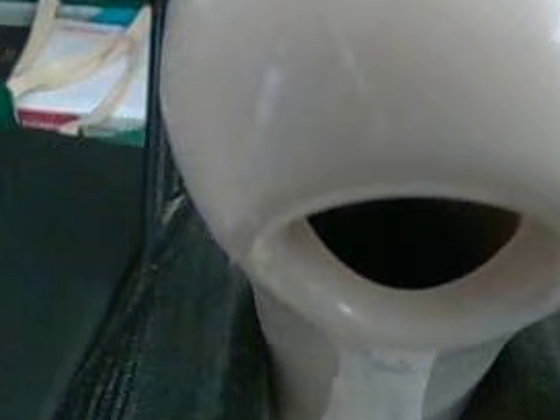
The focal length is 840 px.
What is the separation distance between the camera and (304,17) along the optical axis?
56 millimetres

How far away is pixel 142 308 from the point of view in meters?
0.071

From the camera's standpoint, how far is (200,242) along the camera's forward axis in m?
0.076

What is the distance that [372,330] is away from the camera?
0.061 m

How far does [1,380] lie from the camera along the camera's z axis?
0.462 m

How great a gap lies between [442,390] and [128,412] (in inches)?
1.06

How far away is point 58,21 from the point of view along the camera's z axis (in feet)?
3.206

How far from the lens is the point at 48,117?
2.891ft

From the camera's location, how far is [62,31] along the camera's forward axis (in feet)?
3.166

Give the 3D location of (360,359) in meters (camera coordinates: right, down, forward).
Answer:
(0.006, 0.012, 0.065)

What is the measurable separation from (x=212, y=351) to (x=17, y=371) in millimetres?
429

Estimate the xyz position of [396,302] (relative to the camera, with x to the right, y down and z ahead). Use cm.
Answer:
(0.8, 0.7, 6.1)

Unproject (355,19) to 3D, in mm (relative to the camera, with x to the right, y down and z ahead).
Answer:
(5, -13, 55)

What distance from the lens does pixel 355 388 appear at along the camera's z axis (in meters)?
0.071
